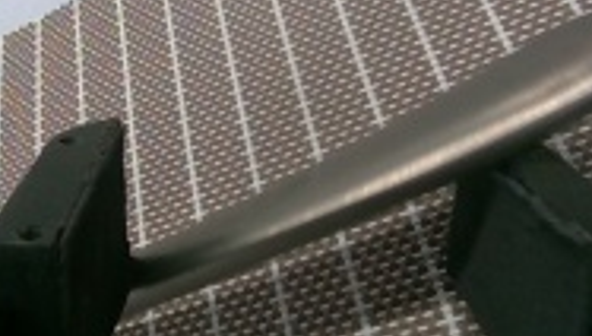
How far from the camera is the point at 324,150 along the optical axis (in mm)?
133

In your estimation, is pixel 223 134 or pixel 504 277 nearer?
pixel 504 277

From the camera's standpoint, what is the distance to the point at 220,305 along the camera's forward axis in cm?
12.5

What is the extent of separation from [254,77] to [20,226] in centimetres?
8.1

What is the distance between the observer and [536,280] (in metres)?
0.077

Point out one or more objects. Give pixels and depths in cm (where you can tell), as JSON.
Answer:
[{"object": "striped placemat", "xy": [321, 11], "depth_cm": 14.9}, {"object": "metal utensil handle", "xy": [413, 160]}]

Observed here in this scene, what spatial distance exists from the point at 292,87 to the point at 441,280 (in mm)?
50

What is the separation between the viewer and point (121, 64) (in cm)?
16.3

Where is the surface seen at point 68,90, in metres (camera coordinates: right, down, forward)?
(-0.057, -0.019, 0.166)

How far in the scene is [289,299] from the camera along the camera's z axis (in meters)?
0.121

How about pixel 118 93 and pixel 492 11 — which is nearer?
pixel 492 11

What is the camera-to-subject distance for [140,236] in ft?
0.454

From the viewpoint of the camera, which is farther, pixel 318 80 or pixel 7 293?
pixel 318 80

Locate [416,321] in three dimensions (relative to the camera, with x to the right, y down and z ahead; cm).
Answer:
(1.9, 2.4, 11.3)

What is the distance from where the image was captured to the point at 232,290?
0.125 m

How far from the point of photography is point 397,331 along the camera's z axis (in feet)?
0.370

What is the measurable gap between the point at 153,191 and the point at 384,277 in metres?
0.053

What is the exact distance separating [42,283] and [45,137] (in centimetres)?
9.8
